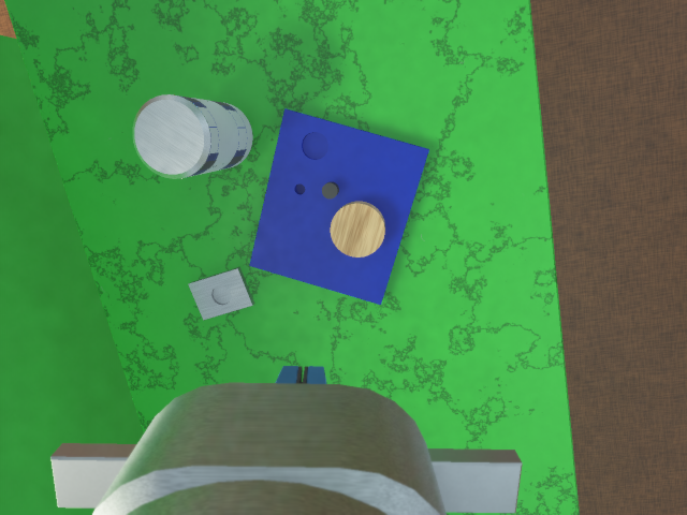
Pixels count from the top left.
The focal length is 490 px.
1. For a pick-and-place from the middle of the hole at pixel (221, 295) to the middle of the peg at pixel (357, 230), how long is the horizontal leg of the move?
approximately 173 mm
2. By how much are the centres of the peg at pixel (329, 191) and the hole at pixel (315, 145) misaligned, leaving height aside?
approximately 46 mm
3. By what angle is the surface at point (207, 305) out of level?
approximately 1 deg
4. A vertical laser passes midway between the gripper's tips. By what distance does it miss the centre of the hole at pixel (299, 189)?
approximately 75 mm
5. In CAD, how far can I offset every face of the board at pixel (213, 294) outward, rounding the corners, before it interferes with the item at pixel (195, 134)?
approximately 107 mm
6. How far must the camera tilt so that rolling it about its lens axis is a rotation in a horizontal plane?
approximately 16 deg
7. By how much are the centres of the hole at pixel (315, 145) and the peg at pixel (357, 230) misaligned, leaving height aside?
approximately 92 mm
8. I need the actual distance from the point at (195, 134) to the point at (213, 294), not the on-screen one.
approximately 215 mm
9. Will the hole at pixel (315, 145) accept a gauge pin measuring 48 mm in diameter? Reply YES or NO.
NO
